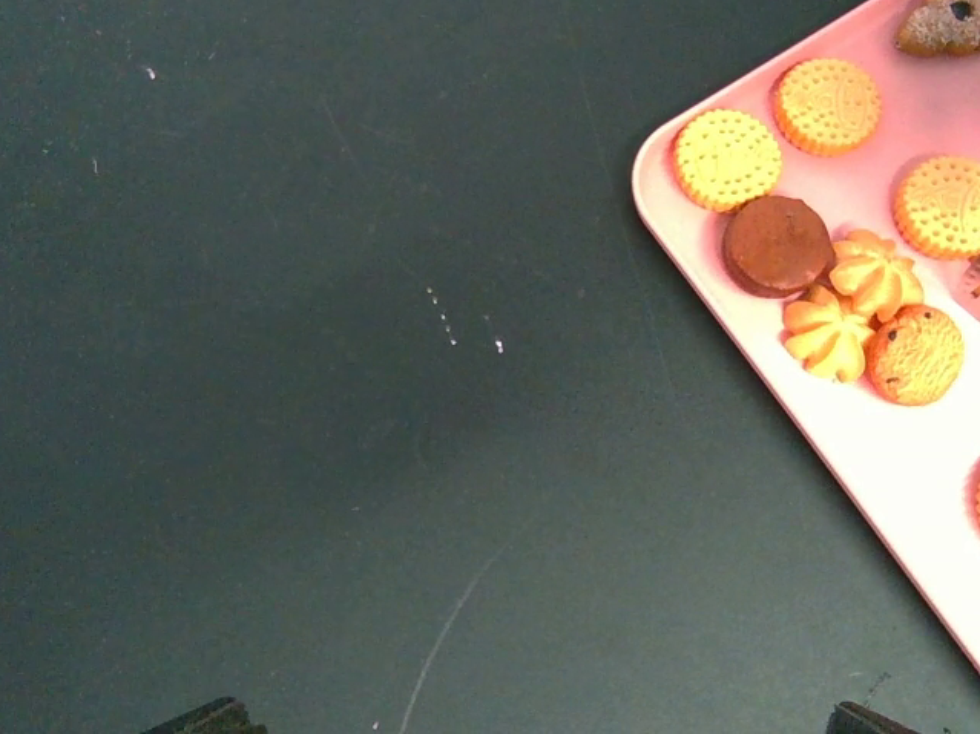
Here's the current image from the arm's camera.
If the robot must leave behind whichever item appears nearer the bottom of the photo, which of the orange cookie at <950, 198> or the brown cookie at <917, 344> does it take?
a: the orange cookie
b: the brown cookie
a: the orange cookie
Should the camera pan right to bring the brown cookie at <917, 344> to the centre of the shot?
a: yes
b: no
a: yes
